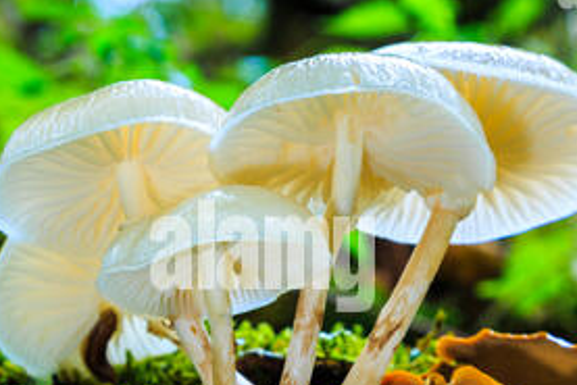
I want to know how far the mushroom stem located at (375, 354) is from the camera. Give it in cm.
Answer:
~18.1 cm
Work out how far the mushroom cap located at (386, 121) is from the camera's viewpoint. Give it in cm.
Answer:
~17.6 cm
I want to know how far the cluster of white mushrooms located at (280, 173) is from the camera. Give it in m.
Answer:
~0.193 m
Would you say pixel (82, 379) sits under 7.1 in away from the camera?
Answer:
No
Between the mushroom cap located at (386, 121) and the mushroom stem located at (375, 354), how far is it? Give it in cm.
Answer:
~4.4 cm
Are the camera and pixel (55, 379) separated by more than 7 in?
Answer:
Yes
